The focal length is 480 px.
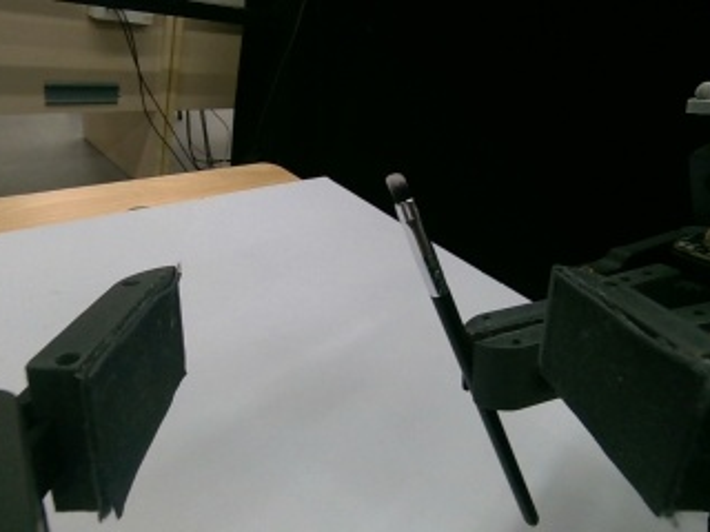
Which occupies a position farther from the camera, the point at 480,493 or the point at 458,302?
the point at 458,302

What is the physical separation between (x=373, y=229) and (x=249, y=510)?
0.36 m

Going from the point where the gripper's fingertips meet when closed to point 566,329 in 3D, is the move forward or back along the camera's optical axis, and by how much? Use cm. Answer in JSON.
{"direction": "back", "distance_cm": 1.9}

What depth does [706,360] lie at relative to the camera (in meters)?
0.07

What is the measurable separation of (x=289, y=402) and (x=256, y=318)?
8.4 cm

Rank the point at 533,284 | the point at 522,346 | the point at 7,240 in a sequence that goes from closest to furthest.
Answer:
the point at 522,346
the point at 7,240
the point at 533,284

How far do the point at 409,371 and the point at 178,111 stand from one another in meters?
1.54

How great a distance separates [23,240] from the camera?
14.32 inches

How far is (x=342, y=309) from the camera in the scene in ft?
1.35

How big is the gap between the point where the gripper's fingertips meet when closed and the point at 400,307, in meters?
0.33

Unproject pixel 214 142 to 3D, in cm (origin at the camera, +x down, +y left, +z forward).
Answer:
(-50.1, 57.5, 191.6)

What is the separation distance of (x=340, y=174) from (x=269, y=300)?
1.27m

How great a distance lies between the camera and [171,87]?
152.8cm

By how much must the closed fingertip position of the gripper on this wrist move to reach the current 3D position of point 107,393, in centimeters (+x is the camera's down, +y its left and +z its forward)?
(1.1, 3.5, -4.8)

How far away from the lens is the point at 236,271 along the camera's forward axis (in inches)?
16.23

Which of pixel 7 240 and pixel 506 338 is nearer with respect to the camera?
pixel 506 338

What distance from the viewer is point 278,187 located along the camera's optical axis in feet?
1.91

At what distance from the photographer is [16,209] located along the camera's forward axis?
425 millimetres

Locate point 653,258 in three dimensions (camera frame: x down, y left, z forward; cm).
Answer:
(-0.3, -11.6, 19.7)

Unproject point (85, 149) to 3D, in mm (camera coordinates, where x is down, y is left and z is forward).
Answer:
(-470, 1088, 1848)

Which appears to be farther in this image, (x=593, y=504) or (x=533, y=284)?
(x=533, y=284)

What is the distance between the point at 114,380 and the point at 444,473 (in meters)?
0.27

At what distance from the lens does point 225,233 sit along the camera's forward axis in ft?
1.51

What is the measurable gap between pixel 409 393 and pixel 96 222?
0.31 m

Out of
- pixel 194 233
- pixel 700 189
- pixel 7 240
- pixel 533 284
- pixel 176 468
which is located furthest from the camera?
pixel 533 284

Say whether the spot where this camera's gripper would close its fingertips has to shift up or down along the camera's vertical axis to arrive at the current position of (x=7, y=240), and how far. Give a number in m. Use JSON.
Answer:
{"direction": "up", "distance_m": 0.028}

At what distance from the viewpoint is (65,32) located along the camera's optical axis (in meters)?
1.21
